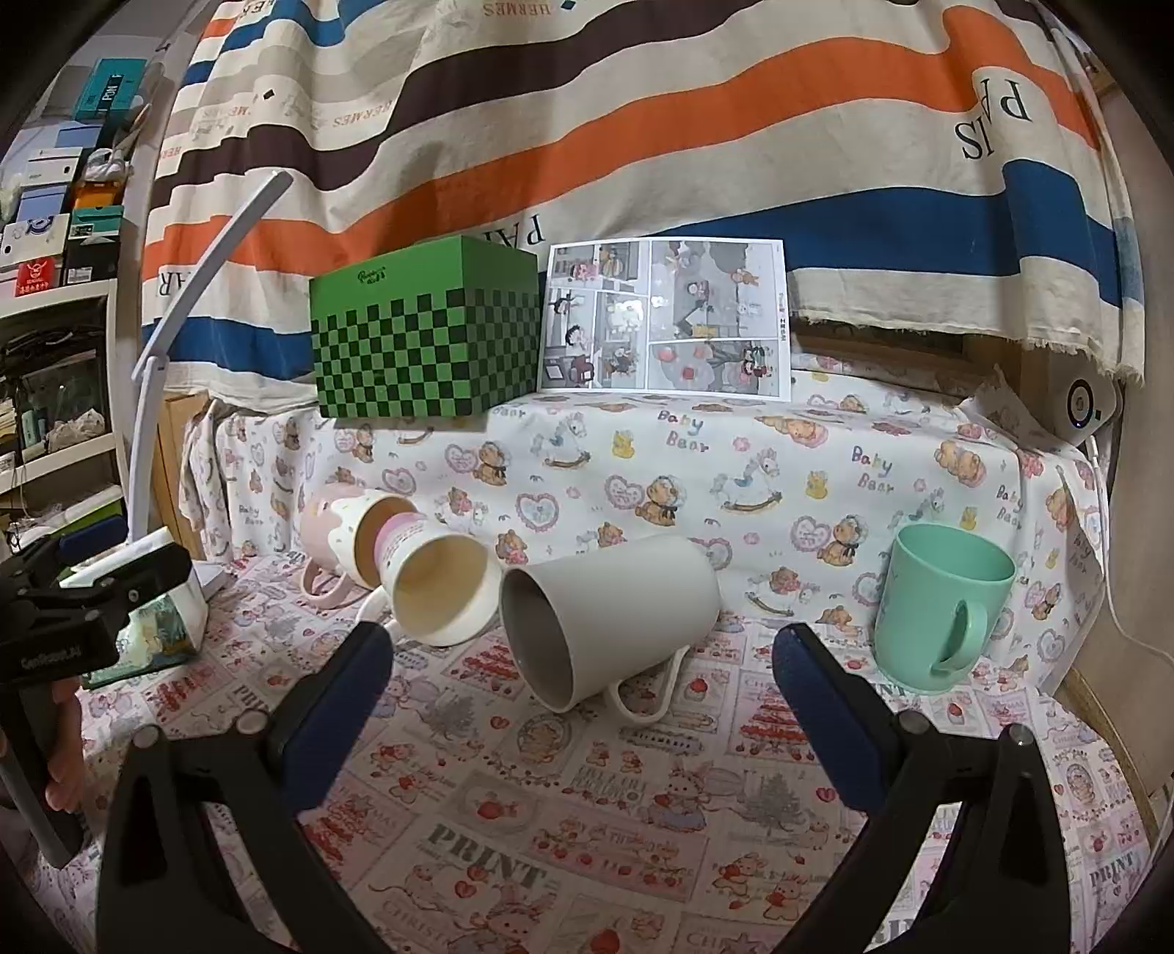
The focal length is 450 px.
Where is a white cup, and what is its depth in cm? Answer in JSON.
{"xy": [593, 621], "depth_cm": 21.1}
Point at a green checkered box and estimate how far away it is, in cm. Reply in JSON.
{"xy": [425, 329], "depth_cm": 29.7}
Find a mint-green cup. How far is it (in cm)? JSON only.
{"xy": [947, 584], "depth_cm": 18.1}
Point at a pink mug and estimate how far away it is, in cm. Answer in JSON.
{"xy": [340, 525], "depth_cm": 31.6}
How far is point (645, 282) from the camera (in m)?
0.375
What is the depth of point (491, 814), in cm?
16.2
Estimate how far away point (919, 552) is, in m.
0.246
